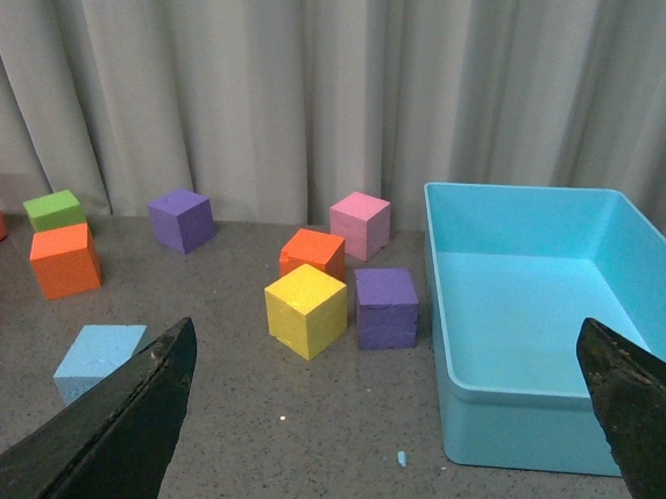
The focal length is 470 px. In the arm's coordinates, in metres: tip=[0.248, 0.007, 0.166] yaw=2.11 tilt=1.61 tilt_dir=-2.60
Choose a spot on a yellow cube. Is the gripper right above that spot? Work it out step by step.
Yellow cube: pixel (306, 301)
Going straight down, the gripper lands: below the picture
Gap right in the picture: about -0.047 m
Gap up in the picture: about 0.283 m
Picture right, in the arm's axes = (cos(yaw), sin(yaw)) = (cos(2.11), sin(2.11)) = (-0.513, 0.858)
Picture up, in the arm's axes = (-sin(yaw), cos(yaw)) = (-0.858, -0.513)
Move = gap right * picture right + gap up * picture up = -0.047 * (-0.513, 0.858) + 0.283 * (-0.858, -0.513) = (-0.219, -0.186) m
Goal = tip + move = (0.248, 0.007) + (-0.219, -0.186) = (0.029, -0.179) m
Distance to move = sqrt((-0.219)^2 + (-0.186)^2) = 0.287 m
Lined up (within 0.02 m)? 0.287 >= 0.02, so no
